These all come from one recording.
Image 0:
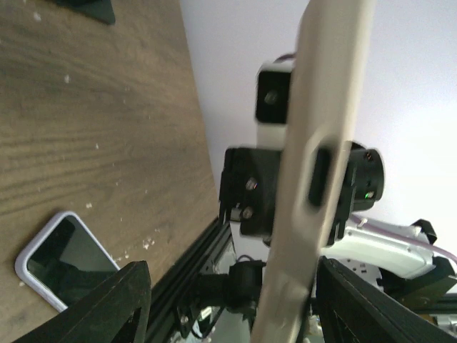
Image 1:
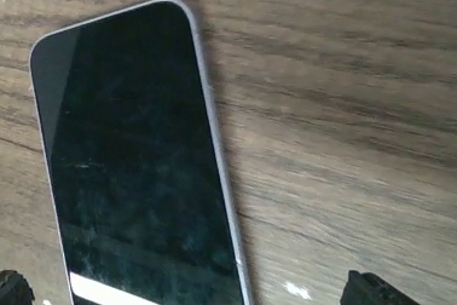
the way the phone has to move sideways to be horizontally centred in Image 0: right.
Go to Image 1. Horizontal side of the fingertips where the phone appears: left
